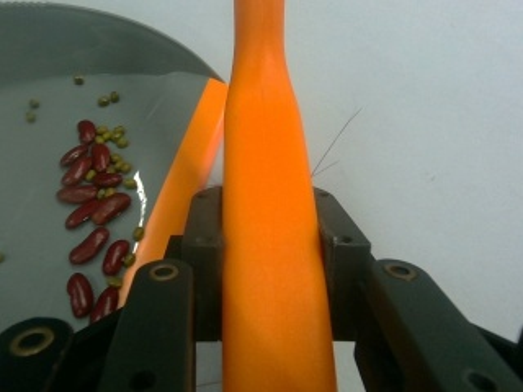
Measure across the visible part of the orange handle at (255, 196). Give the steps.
Actual size: about 2.2 cm
Endpoints: (223, 196), (312, 196)
Apparent size = 312 - 223 = 89 px
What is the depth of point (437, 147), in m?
0.186
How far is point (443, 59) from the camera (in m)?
0.222
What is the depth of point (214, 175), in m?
0.169
